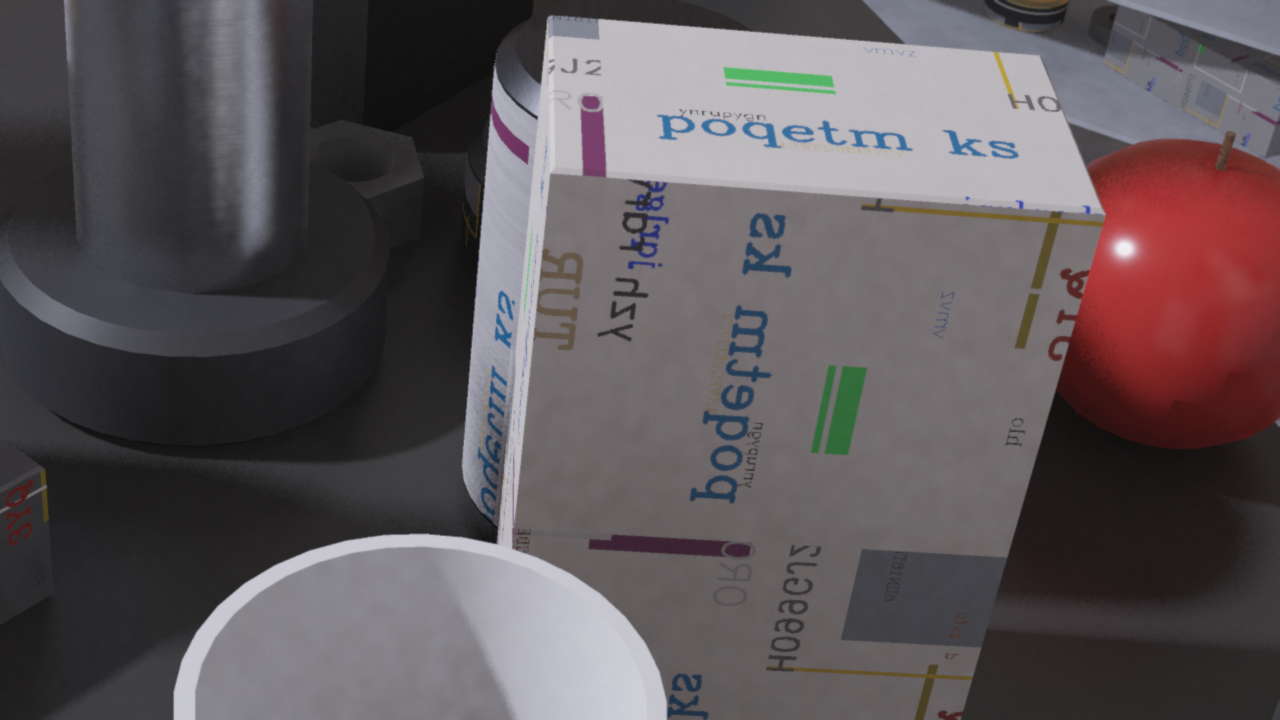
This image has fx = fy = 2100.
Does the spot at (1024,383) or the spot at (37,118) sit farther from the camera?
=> spot at (37,118)
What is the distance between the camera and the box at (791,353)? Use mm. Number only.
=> 380
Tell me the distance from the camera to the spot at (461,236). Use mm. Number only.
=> 613
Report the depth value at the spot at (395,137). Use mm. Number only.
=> 614
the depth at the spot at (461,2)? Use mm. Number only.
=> 658
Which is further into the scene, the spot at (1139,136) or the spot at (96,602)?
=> spot at (1139,136)
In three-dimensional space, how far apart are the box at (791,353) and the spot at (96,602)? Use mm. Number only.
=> 186
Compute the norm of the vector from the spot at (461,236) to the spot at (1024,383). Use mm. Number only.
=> 261
